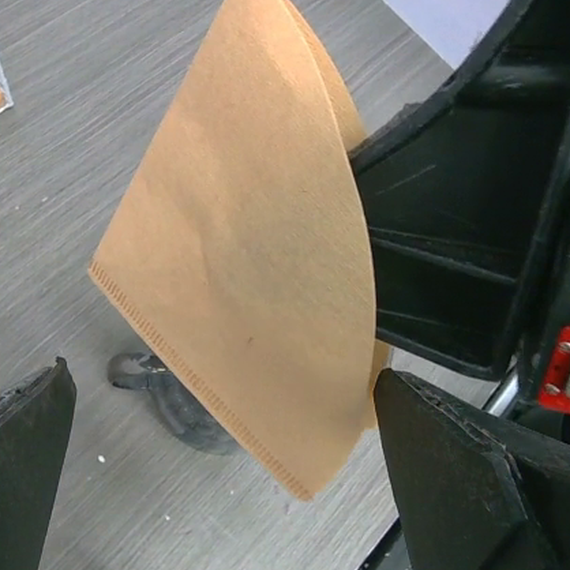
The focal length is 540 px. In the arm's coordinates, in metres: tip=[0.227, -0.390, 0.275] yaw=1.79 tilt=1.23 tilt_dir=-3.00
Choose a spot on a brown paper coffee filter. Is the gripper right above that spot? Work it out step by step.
Brown paper coffee filter: pixel (233, 257)
Spot straight below the gripper: (214, 399)
Error right in the picture ≈ -0.001 m
Error up in the picture ≈ 0.033 m
Picture right, in the arm's axes = (cos(yaw), sin(yaw)) = (cos(1.79), sin(1.79)) = (-0.217, 0.976)
Picture up, in the arm's axes = (-sin(yaw), cos(yaw)) = (-0.976, -0.217)
Move = error right × picture right + error up × picture up = -0.001 × (-0.217, 0.976) + 0.033 × (-0.976, -0.217) = (-0.032, -0.008) m
Target = tip + move = (0.227, -0.390) + (-0.032, -0.008) = (0.195, -0.398) m
Distance to move = √((-0.032)² + (-0.008)²) = 0.033 m
Lined up (within 0.02 m)? 0.033 ≥ 0.02, so no
